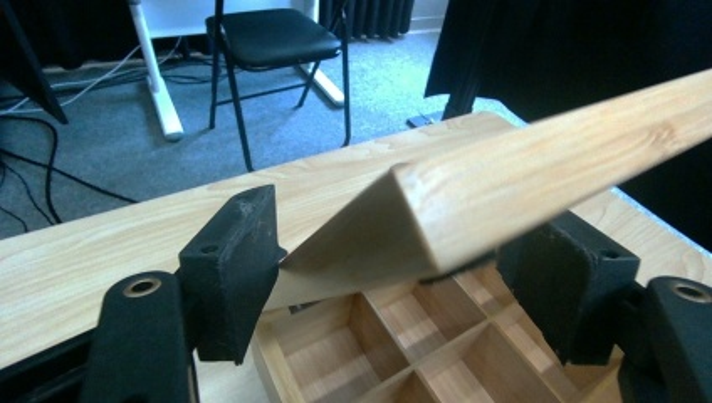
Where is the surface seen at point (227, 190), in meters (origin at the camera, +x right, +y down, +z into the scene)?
(-0.148, -0.013, 0.418)

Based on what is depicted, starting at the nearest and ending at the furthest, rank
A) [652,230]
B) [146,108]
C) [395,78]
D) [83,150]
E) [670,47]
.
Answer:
[652,230]
[670,47]
[83,150]
[146,108]
[395,78]

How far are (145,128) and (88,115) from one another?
0.827 ft

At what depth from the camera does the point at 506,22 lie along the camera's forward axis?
4.164 feet

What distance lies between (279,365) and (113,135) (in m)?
1.498

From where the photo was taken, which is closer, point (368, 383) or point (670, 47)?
point (368, 383)

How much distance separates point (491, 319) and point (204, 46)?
2043mm

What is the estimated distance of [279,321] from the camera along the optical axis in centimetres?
24.1

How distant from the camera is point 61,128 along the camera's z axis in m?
1.375

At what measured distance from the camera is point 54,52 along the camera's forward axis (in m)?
1.600

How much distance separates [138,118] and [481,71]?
1376 millimetres

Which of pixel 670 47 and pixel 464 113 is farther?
pixel 464 113

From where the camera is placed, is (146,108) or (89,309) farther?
(146,108)

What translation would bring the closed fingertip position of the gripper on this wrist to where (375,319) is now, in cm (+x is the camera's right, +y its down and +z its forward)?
(0.4, 7.6, 14.5)

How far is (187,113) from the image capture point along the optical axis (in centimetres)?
152.9

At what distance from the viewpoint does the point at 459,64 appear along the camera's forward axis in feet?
4.548

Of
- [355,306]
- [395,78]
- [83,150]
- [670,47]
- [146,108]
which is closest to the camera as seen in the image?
[355,306]

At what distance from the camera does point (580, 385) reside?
11.34 inches

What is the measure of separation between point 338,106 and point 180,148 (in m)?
0.699

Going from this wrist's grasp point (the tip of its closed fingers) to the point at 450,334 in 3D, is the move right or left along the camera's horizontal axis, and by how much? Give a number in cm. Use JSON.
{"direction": "right", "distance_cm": 6.9}

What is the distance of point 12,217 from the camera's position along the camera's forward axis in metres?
1.067

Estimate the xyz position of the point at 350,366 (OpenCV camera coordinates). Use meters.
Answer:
(-0.005, 0.131, 0.288)

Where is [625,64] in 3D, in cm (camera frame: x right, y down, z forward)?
(78.7, -40.1, 105.6)

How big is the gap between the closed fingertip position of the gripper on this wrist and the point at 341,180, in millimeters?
343

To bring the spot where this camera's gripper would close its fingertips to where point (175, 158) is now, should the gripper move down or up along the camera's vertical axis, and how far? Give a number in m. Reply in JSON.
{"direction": "up", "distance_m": 0.165}

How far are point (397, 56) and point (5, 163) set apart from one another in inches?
73.85

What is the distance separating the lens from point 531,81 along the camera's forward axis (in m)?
1.348
